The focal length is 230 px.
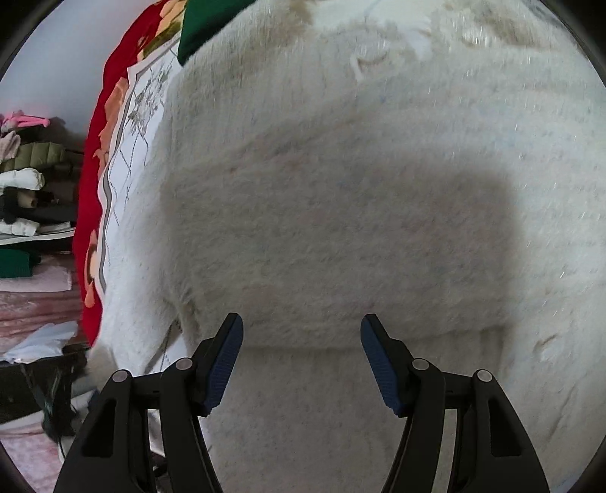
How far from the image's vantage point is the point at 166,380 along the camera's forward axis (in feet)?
0.195

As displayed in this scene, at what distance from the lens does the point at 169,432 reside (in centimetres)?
4.1

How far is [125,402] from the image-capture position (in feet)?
0.152

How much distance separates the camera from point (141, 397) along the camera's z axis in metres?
0.055

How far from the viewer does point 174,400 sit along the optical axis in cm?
5.2
